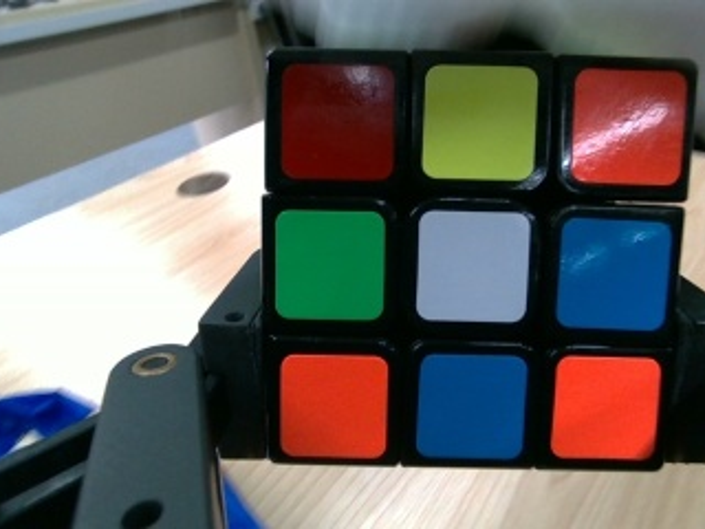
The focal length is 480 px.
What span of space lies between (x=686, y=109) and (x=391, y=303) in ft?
0.16

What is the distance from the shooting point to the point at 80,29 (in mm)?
1402

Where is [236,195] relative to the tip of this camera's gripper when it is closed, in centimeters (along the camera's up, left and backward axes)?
(6.4, 12.3, -33.2)

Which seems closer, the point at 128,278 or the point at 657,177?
the point at 657,177

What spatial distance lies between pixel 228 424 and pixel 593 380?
0.181 feet

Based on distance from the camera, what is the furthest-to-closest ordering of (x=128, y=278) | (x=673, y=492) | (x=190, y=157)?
(x=190, y=157) > (x=128, y=278) > (x=673, y=492)

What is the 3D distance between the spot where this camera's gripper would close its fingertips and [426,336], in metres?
0.04

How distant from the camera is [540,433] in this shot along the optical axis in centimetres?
6.7

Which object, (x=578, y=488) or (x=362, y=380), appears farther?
(x=578, y=488)

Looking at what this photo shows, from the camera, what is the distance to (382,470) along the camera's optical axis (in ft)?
0.67

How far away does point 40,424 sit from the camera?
21.5 centimetres

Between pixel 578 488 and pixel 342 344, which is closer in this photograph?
pixel 342 344

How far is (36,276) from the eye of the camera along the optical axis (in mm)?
373

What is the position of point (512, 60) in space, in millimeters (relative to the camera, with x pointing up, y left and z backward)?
(27, -21, -61)

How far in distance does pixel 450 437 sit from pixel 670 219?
0.145 ft

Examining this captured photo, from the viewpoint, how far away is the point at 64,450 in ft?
0.22

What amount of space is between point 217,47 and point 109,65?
37.7cm

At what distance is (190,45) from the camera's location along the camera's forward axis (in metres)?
1.64

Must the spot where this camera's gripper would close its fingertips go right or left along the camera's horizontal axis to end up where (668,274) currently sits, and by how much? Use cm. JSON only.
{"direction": "right", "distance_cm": 2.4}

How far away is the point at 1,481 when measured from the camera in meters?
0.06

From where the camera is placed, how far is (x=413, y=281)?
0.07m

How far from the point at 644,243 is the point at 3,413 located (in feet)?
0.83

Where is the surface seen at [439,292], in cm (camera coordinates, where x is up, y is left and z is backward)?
(-0.4, -1.3, -6.8)

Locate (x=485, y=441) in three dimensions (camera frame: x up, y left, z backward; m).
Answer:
(-0.026, -0.020, -0.069)

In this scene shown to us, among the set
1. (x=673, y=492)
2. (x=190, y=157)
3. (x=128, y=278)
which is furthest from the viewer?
(x=190, y=157)

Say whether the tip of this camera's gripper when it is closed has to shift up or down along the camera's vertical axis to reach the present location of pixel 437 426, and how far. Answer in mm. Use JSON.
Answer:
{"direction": "down", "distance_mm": 22}

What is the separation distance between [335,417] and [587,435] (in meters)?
0.04
